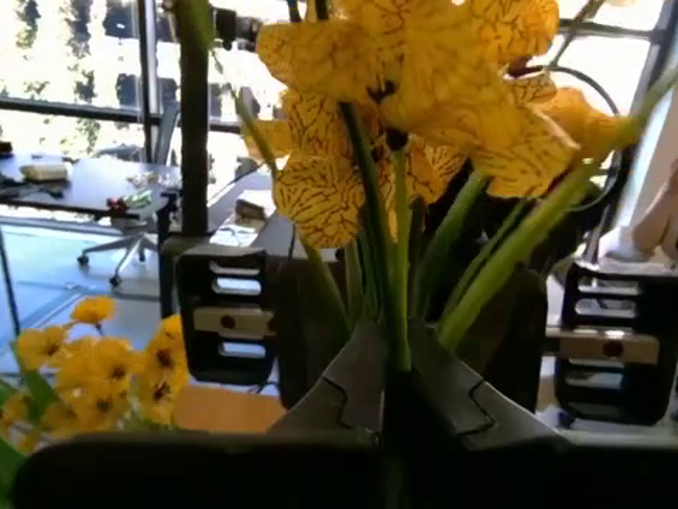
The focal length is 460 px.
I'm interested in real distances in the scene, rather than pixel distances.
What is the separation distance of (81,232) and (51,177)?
4.828ft

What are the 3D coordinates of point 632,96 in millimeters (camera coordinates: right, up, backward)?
(1855, 996, -2840)

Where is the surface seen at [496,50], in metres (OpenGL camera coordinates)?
(0.031, 0.041, -0.091)

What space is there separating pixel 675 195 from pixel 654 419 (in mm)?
1712

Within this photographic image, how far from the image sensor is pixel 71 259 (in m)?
2.769

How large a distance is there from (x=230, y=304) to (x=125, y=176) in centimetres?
194.0

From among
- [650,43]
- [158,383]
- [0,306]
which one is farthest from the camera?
[650,43]

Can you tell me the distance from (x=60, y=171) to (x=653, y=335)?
2.050 metres

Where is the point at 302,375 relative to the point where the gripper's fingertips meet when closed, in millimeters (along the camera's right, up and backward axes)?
(-26, -26, -67)

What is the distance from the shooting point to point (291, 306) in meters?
0.179

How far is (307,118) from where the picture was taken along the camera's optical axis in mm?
97

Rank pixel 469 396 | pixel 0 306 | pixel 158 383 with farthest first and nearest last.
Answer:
pixel 0 306, pixel 158 383, pixel 469 396

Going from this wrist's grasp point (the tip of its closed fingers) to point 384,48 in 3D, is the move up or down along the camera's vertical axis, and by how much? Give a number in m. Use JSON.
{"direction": "up", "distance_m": 0.059}

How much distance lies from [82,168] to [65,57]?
135.5 cm

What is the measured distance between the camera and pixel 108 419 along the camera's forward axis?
27.7 centimetres

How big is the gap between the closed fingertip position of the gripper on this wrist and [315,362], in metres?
0.069

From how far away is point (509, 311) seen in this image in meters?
0.151

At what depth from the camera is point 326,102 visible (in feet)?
0.304

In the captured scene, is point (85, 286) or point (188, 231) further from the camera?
point (85, 286)

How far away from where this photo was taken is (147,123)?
2.908m

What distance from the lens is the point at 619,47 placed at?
2.739 metres

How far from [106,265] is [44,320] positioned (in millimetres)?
607

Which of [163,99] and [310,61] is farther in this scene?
[163,99]

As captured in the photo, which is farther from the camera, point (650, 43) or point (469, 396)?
point (650, 43)

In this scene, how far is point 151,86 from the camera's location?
9.247 feet

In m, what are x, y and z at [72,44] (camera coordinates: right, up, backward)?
(-1.611, 1.269, -2.793)

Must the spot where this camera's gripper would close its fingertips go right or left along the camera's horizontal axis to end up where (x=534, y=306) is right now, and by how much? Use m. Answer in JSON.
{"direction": "right", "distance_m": 0.053}
